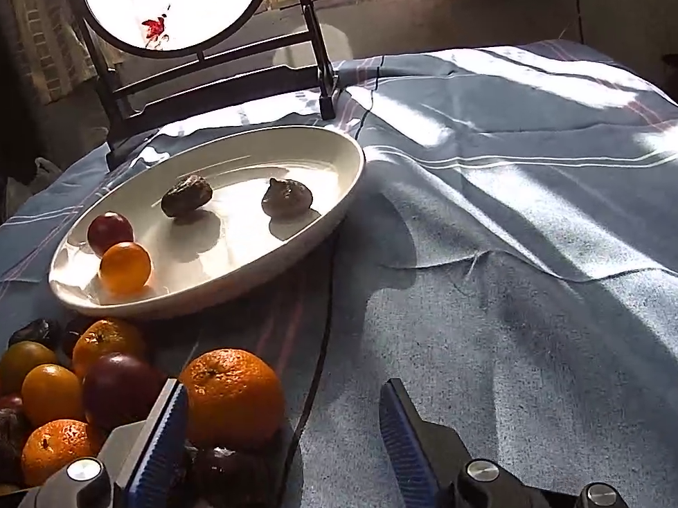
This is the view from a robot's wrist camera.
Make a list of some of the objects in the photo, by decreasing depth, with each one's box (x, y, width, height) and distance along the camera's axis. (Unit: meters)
1. white oval plate: [48, 126, 316, 192], 0.294 m
2. brown mushroom: [261, 178, 52, 41], 0.293 m
3. yellow-orange cherry tomato: [99, 242, 53, 54], 0.267 m

